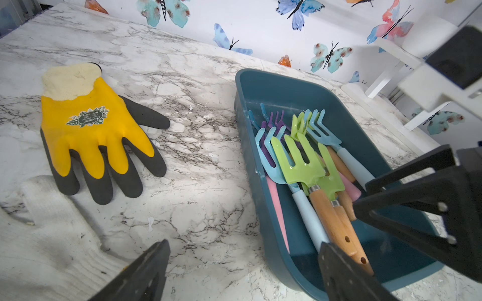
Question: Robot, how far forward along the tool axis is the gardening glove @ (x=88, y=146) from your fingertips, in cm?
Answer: 11.9

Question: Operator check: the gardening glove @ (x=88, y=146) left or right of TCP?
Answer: left

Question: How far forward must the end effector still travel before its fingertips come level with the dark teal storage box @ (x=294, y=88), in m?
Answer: 0.342

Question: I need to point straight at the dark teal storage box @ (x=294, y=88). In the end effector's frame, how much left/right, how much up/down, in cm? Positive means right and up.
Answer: (11.7, 3.8)

